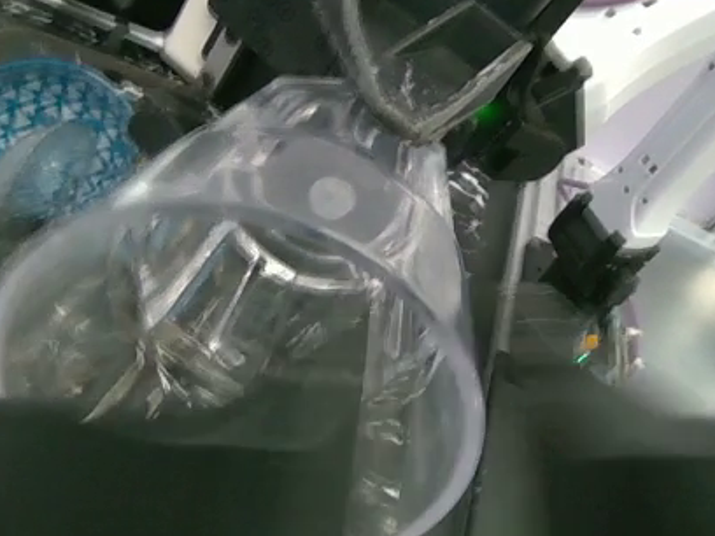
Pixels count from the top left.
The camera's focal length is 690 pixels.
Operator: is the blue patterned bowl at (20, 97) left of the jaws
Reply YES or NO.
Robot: YES
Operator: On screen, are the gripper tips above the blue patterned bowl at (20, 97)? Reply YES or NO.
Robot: NO
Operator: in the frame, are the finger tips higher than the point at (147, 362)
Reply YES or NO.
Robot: YES
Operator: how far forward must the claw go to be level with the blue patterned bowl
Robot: 269 millimeters
